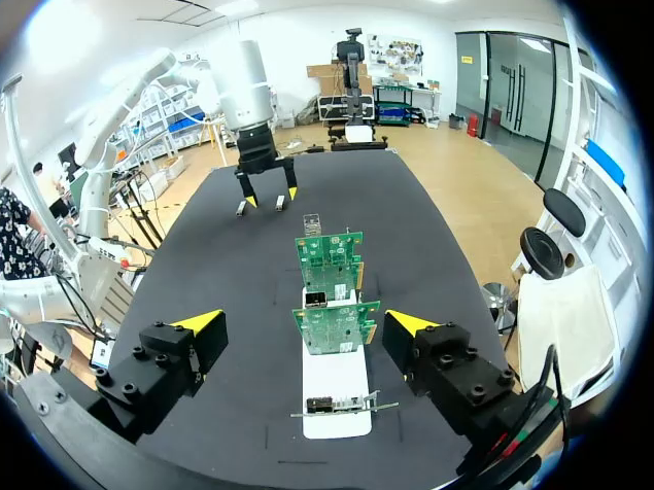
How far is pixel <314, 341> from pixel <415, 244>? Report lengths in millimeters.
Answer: 273
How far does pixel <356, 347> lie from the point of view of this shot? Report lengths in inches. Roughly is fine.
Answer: 9
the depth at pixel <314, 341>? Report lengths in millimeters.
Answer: 199
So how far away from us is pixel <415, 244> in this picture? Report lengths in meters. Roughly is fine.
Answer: 0.38
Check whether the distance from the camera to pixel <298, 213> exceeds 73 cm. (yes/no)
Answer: No
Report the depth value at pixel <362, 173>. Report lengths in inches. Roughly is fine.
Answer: 23
